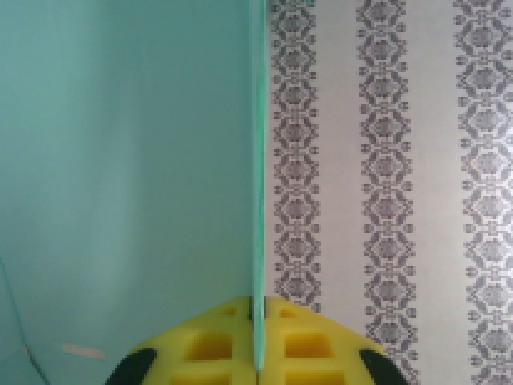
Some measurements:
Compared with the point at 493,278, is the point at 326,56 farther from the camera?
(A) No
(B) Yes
B
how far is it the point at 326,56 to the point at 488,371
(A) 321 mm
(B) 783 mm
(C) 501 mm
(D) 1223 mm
C
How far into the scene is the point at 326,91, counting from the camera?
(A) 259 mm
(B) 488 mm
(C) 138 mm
B
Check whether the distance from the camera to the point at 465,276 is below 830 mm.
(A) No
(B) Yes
B
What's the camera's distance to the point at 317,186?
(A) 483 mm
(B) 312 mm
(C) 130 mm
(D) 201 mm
A
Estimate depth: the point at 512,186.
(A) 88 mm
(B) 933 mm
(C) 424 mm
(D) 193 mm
C
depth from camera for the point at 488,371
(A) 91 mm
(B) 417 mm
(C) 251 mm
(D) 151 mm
B
